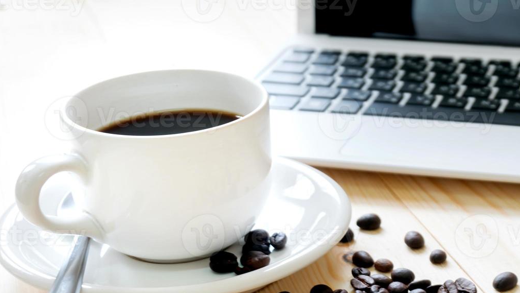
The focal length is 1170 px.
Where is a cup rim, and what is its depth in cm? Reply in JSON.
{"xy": [172, 135], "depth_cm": 47.4}
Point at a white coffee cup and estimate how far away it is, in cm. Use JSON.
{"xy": [161, 167], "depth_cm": 47.5}
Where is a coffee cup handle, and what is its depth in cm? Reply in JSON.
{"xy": [33, 196], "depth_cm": 47.6}
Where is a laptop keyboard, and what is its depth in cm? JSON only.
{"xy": [500, 93], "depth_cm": 64.6}
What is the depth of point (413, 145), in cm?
59.7
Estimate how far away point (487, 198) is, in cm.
58.4
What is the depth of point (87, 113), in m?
0.512
